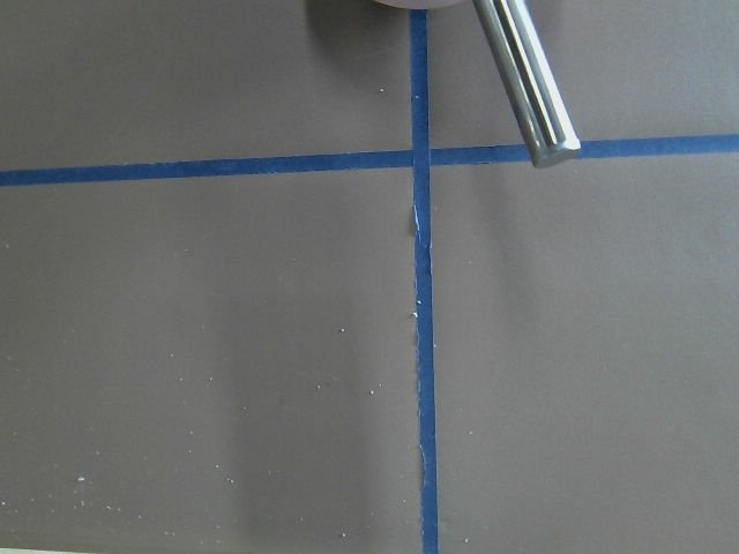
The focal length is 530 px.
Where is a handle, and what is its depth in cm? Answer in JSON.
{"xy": [527, 81], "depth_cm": 21.0}
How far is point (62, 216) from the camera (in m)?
0.35
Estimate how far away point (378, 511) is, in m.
0.34
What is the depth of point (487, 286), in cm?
32.3
